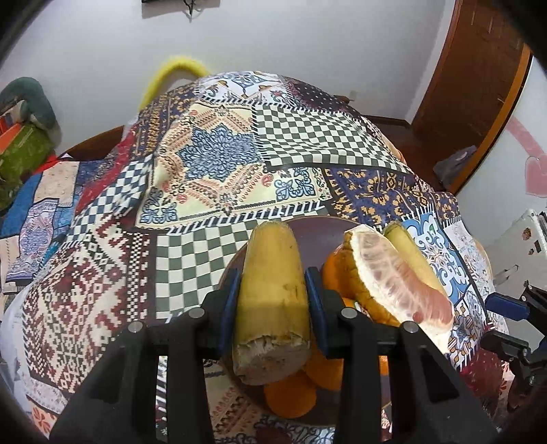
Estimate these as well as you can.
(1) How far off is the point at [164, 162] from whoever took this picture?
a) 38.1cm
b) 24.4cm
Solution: b
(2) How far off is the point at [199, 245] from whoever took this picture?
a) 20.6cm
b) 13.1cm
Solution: a
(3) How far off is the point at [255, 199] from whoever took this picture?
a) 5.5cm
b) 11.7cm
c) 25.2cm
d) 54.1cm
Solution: c
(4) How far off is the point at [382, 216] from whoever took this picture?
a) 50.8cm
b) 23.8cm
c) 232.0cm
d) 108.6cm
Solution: b
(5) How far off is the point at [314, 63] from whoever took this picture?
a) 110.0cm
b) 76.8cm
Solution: a
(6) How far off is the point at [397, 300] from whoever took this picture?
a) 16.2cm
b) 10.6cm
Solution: b
